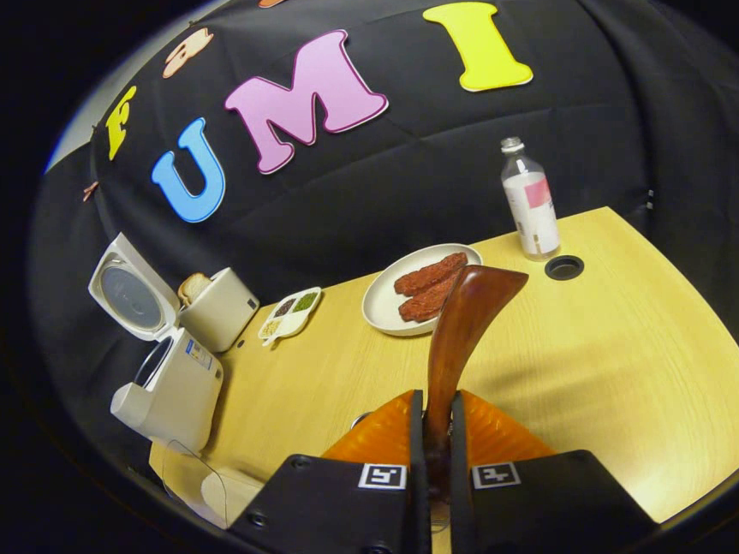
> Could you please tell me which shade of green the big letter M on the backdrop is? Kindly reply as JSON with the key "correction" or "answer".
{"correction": "The letter M is not green; it is a pinkish purple."}
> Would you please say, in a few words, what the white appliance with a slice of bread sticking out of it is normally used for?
Toasting slices of bread.
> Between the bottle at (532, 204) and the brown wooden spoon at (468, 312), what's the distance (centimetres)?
27.2
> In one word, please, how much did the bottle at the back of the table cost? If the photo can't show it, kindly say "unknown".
Unknown
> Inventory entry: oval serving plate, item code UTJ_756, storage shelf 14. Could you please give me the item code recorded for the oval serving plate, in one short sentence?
The item code recorded for the oval serving plate is UTJ_756.
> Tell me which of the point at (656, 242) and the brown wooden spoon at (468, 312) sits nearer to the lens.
brown wooden spoon at (468, 312)
